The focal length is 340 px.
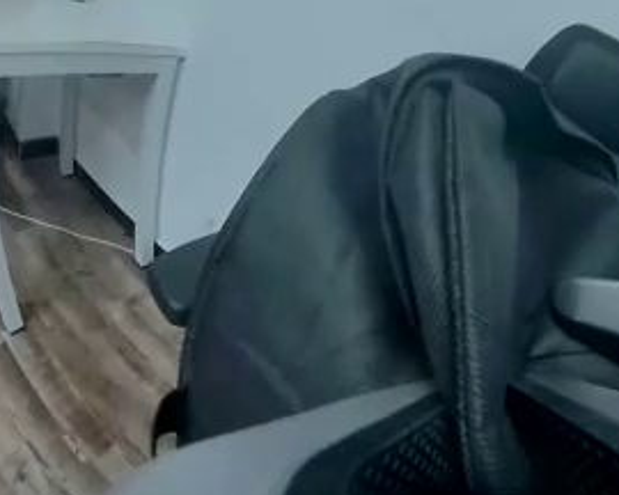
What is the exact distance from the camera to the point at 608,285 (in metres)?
0.141

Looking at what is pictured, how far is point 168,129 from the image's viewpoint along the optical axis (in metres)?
1.108

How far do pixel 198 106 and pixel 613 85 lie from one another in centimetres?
102.6

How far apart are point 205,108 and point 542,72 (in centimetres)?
87.9

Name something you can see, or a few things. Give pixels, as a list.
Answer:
- bag [322,260]

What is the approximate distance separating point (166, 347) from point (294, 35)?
0.955m

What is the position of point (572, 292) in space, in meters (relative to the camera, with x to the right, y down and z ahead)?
(0.142, 0.030, 0.155)

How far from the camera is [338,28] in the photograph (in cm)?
70.3

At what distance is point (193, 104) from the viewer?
1.019 m

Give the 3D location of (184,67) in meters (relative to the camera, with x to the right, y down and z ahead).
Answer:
(-0.396, -0.500, 1.009)

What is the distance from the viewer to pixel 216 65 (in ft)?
3.061

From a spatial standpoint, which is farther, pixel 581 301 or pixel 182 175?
pixel 182 175

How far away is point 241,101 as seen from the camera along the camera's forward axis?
0.912m

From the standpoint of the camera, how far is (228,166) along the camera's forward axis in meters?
0.998

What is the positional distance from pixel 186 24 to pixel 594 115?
109.4cm

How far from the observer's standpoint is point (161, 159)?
1.153 metres
